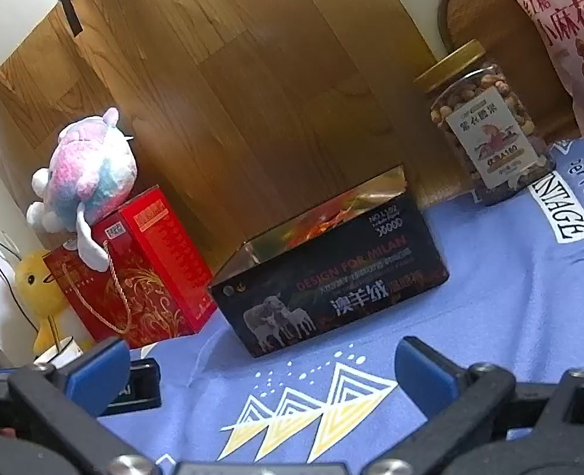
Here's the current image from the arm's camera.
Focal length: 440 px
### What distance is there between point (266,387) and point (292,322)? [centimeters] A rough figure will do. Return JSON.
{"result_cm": 7}

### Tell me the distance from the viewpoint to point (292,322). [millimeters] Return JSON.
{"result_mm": 389}

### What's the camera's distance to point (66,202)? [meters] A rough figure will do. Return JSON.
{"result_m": 0.51}

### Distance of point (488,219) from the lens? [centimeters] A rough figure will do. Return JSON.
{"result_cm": 40}

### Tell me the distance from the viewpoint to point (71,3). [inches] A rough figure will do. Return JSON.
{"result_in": 21}

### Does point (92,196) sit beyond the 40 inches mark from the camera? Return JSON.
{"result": false}

